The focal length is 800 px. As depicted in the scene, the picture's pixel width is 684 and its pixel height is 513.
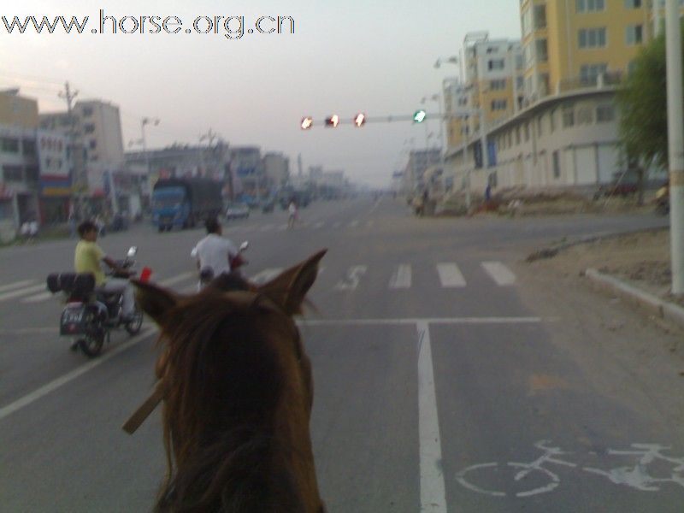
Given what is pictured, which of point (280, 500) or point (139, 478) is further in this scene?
point (139, 478)

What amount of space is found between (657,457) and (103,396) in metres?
5.13

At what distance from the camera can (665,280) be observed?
14.3 meters

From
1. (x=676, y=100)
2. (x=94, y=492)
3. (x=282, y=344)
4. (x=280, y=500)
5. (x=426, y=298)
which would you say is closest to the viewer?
(x=280, y=500)

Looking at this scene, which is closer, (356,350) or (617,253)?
(356,350)

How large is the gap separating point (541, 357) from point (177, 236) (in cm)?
3462

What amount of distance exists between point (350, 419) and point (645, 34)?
190ft

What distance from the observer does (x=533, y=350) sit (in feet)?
31.7

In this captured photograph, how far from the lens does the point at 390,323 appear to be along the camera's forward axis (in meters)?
12.1

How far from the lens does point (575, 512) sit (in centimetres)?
466

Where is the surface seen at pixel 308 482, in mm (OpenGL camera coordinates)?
(-76, -509, -1808)

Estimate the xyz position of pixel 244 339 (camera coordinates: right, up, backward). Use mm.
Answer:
(-220, -187, -1819)

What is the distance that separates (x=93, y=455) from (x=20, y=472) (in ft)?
1.75

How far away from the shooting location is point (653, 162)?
2384 centimetres

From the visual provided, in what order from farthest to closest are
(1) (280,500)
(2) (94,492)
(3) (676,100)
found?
(3) (676,100) → (2) (94,492) → (1) (280,500)

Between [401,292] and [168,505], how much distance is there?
1417cm

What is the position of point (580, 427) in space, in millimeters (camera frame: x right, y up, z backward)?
(1886, -1351, -6363)

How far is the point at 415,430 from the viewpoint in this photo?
20.9 feet

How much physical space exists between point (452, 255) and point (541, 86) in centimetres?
4303

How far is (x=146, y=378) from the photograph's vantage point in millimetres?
8672

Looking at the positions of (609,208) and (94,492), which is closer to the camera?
(94,492)

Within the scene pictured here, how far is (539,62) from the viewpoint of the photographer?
64.0m

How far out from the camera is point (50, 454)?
6094 mm
